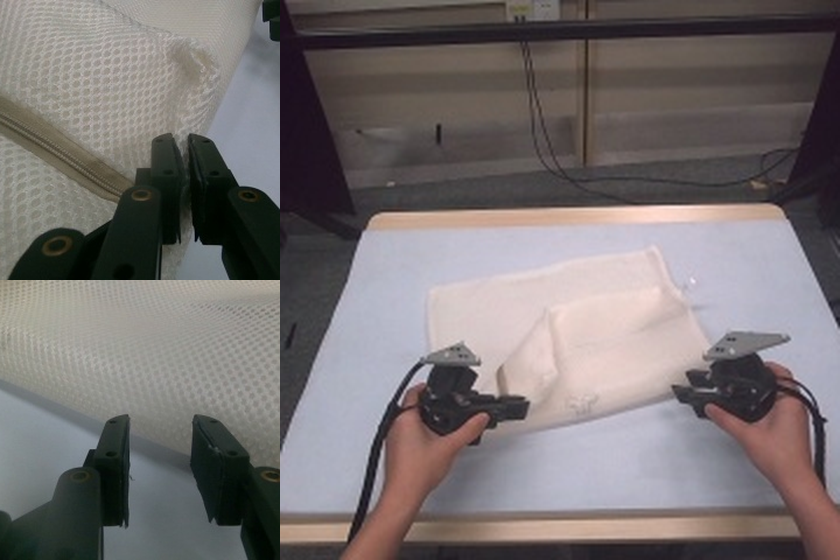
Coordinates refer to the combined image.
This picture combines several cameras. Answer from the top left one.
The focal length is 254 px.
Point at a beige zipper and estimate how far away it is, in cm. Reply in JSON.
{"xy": [49, 149], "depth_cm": 14.1}
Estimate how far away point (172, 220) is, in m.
0.08
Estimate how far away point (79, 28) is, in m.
0.18
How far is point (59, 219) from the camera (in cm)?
11.3
